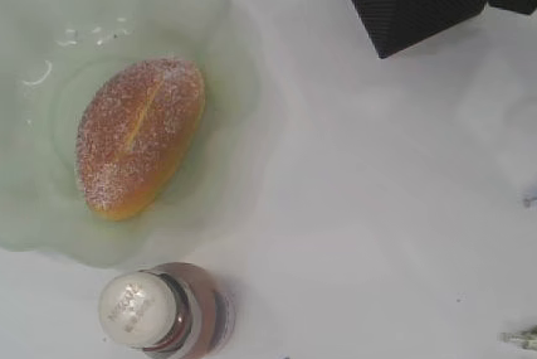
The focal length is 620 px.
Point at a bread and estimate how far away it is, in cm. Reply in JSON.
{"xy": [140, 121], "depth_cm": 37.5}
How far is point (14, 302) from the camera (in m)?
0.445
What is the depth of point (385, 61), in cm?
41.8
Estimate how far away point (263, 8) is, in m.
0.436
